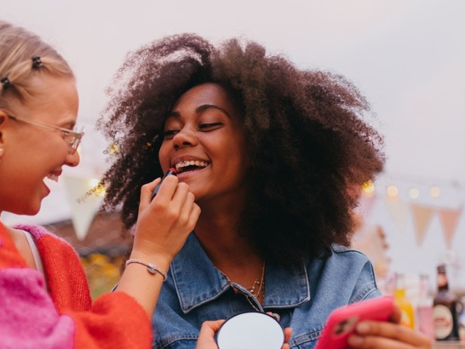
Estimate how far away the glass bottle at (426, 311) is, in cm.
350.0
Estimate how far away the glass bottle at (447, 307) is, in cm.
334.4
